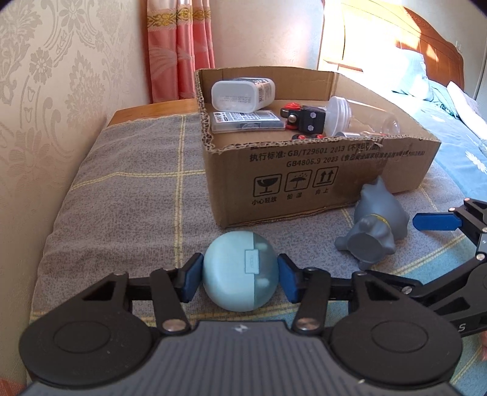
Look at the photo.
is the pale blue round case thinner than 3 centimetres across no
Camera-to-pale blue round case range? Answer in cm. 12.5
Which sits in front relative to the camera, the cardboard box or the small bottle near (244, 94)? cardboard box
What's the distance between the cardboard box near (261, 175) and the pale blue round case near (240, 270)? Answer in cm. 6.3
